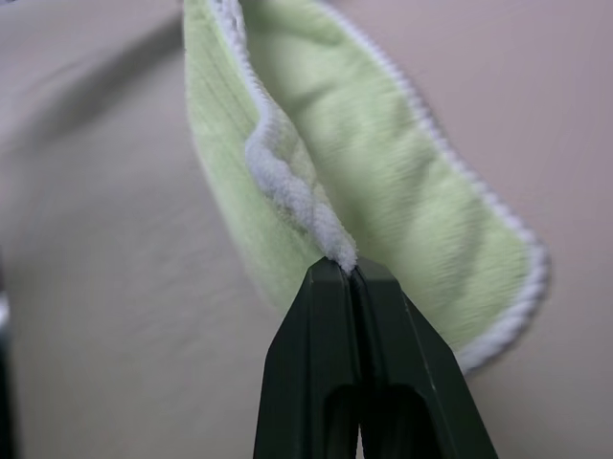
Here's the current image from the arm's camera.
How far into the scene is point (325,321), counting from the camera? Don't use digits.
Seven centimetres.
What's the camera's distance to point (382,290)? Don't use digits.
Seven centimetres.
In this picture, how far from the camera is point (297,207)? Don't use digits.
Ten centimetres.
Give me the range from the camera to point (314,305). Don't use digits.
Seven centimetres.
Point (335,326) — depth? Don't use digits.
Seven centimetres.
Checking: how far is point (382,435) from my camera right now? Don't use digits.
Six centimetres.
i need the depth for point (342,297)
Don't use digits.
Seven centimetres.
